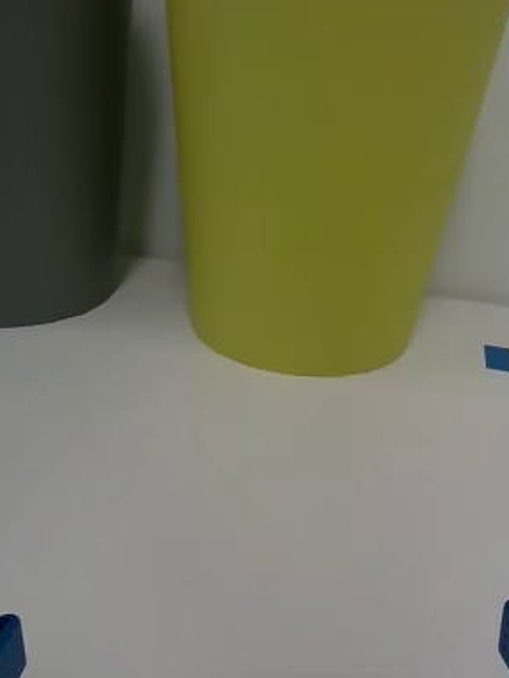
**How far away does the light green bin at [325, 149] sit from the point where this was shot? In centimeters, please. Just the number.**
37.1

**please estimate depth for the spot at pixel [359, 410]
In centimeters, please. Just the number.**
40.7

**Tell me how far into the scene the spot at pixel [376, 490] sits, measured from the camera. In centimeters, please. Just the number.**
33.9

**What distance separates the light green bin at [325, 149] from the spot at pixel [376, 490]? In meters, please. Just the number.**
0.176

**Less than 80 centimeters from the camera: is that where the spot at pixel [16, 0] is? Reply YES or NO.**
YES

